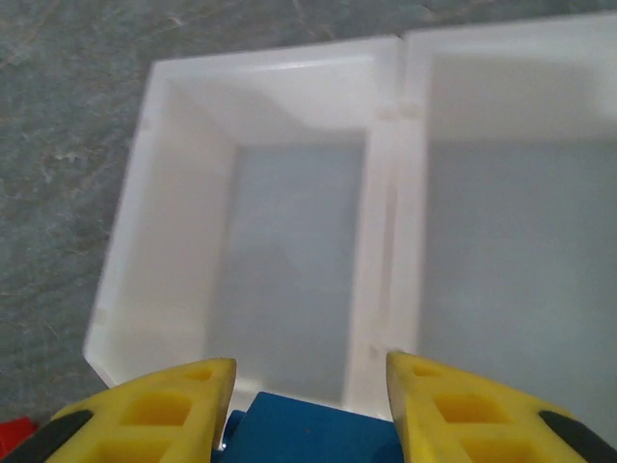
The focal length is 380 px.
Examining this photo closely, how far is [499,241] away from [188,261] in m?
0.163

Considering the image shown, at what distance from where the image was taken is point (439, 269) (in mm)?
197

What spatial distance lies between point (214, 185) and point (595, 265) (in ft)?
0.664

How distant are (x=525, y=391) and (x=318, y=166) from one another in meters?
0.159

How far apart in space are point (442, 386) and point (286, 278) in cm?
15.3

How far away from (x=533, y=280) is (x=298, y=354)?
127 mm

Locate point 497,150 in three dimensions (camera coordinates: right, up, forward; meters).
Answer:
(0.100, 0.042, 0.202)

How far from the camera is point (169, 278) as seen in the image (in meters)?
0.188

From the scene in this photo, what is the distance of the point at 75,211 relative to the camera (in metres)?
0.281

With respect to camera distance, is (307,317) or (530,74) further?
(307,317)

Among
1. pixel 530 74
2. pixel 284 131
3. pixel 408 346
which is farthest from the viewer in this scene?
pixel 284 131

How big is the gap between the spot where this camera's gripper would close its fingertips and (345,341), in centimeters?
11.3

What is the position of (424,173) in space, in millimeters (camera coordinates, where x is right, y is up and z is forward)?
(40, 20, 134)

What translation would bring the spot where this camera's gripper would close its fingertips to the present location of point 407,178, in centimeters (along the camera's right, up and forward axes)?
(3.3, 5.3, 4.1)

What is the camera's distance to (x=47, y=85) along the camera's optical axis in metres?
0.327

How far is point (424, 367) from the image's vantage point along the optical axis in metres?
0.081

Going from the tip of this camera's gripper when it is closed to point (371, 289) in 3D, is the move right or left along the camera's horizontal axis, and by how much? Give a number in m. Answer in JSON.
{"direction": "right", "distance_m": 0.020}

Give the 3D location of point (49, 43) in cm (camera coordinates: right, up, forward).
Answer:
(-23.9, 16.8, 34.0)

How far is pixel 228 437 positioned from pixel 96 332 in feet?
0.358

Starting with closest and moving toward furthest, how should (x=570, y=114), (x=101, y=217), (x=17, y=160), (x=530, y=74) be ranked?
(x=530, y=74), (x=570, y=114), (x=101, y=217), (x=17, y=160)

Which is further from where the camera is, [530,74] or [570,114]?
[570,114]

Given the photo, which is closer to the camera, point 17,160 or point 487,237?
point 487,237

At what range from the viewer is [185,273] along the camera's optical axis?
0.201m

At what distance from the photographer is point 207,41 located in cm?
28.6

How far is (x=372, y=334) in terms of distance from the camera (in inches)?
4.91

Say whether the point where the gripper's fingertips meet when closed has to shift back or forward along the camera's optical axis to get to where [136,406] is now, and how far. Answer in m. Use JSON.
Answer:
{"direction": "back", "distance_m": 0.025}

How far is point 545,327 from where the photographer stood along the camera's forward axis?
178mm
